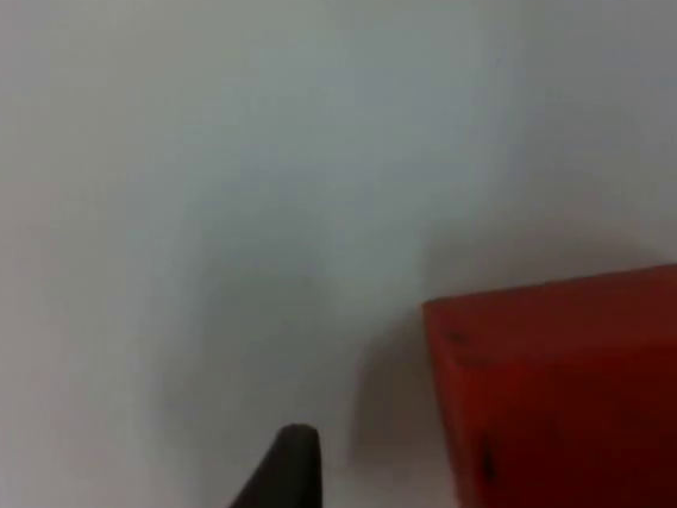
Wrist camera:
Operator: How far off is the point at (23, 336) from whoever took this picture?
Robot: Approx. 0.132 metres
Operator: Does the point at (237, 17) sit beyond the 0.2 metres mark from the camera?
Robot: No
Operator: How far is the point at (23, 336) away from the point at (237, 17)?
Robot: Approx. 0.068 metres
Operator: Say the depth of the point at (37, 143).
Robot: Approx. 0.131 metres
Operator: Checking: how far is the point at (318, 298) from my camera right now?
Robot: Approx. 0.130 metres
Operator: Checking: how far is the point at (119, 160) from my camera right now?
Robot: Approx. 0.130 metres
